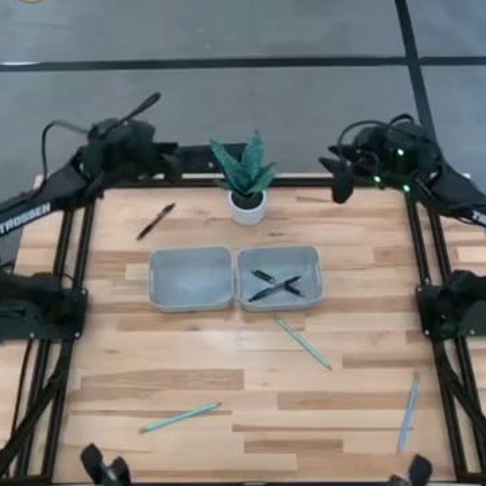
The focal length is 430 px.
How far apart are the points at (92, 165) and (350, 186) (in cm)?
48.2
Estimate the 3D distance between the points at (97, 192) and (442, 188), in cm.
61.0
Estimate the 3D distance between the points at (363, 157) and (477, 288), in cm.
35.4
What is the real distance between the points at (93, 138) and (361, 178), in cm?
50.7
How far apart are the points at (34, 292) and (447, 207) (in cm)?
80.3
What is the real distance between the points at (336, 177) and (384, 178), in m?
0.089
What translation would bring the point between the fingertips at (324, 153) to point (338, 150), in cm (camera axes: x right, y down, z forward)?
2.8, -0.5, -0.3
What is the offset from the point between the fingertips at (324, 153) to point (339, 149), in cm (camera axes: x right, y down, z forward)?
3.0, -0.7, -0.8
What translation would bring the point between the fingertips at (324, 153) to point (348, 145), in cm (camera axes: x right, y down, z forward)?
4.6, -1.2, -2.1
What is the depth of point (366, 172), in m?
0.831
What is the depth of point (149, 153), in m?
0.841
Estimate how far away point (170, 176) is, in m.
0.829
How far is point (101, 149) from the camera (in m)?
0.752
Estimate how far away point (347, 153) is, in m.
0.900
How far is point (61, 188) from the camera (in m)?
0.747
